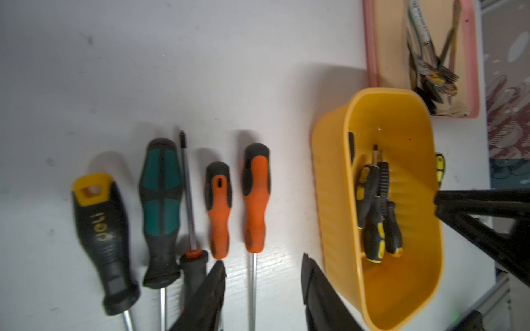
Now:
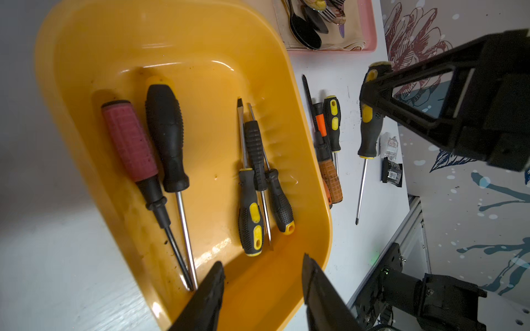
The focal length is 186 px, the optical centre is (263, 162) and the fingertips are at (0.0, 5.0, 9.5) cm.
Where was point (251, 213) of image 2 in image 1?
[379, 230]
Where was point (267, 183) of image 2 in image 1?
[386, 211]
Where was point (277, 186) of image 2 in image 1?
[392, 215]
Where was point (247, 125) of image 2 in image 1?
[380, 164]
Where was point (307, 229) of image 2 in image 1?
[413, 258]
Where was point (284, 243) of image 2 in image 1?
[390, 262]
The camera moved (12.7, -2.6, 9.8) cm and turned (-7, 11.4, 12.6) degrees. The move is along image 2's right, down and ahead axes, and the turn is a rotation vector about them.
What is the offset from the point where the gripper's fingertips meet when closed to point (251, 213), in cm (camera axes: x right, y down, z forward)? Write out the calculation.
Match in image 1: (379, 230)
Lens distortion: small
With the camera's turn undone = (379, 230) rotated by (7, -11.4, -12.6) degrees = (339, 181)
Parallax in x = 339 − 251 = 88 px
Pixels from centre = 339 − 263 = 76 px
Depth = (focal length × move right − pixels from centre × move ahead) ÷ parallax = (186 × 12.7 − 76 × 9.8) ÷ 88 = (2362.2 − 744.8) ÷ 88 = 1617.4 ÷ 88 = 18.4 cm
Right of the camera ≈ -1.2 cm
Down from the camera ≈ 4.8 cm
From the fingertips = (right, down, depth) − fingertips = (-1.2, 4.8, 18.4) − (0.0, 5.0, 9.5) = (-1.2, -0.2, 8.9) cm
Between the fingers? no
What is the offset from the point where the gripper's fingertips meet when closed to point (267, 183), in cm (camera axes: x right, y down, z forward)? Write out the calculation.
Match in image 1: (386, 211)
Lens distortion: small
With the camera's turn undone = (386, 211) rotated by (7, -11.4, -12.6) degrees = (342, 163)
Parallax in x = 342 − 267 = 75 px
Pixels from centre = 342 − 263 = 79 px
Depth = (focal length × move right − pixels from centre × move ahead) ÷ parallax = (186 × 12.7 − 79 × 9.8) ÷ 75 = (2362.2 − 774.2) ÷ 75 = 1588 ÷ 75 = 21.2 cm
Right of the camera = (x − centre x) × depth ÷ focal length = (267 − 263) × 21.2 ÷ 186 = 0.5 cm
Down from the camera = (y − centre y) × depth ÷ focal length = (183 − 162) × 21.2 ÷ 186 = 2.4 cm
From the fingertips = (right, down, depth) − fingertips = (0.5, 2.4, 21.2) − (0.0, 5.0, 9.5) = (0.5, -2.6, 11.7) cm
Between the fingers? no
